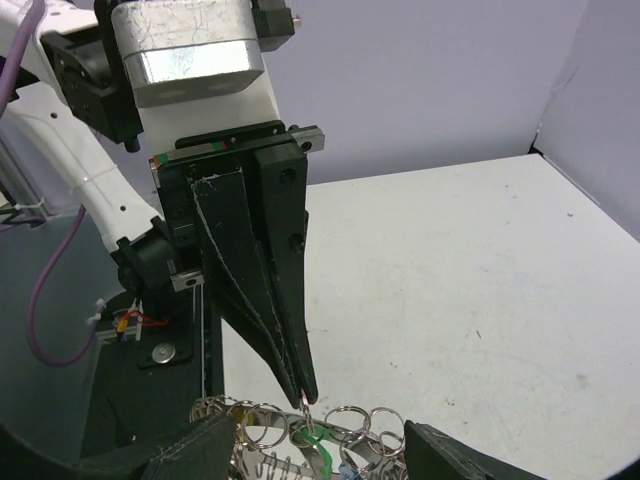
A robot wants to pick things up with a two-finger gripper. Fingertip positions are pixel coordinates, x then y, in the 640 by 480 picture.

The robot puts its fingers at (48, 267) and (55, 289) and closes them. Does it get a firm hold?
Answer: No

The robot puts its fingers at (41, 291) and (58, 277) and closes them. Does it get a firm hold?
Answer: Yes

